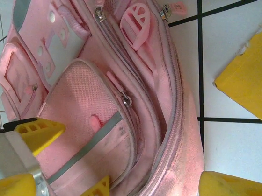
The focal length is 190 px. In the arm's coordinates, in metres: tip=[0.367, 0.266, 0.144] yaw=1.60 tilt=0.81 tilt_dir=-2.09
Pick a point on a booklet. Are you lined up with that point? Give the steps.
Booklet: at (241, 79)
Spot straight below the gripper: (179, 148)
Gap right in the picture ~ 0.036 m
Gap up in the picture ~ 0.055 m
Picture right, in the arm's axes = (cos(yaw), sin(yaw)) = (cos(1.60), sin(1.60)) = (-0.029, 1.000)
Picture up, in the arm's axes = (-sin(yaw), cos(yaw)) = (-1.000, -0.029)
Move = gap right * picture right + gap up * picture up = 0.036 * (-0.029, 1.000) + 0.055 * (-1.000, -0.029) = (-0.056, 0.034) m
Goal = tip + move = (0.367, 0.266) + (-0.056, 0.034) = (0.311, 0.300) m
Distance to move = sqrt((-0.056)**2 + 0.034**2) = 0.066 m
Lined up (within 0.02 m)? 0.066 >= 0.02, so no
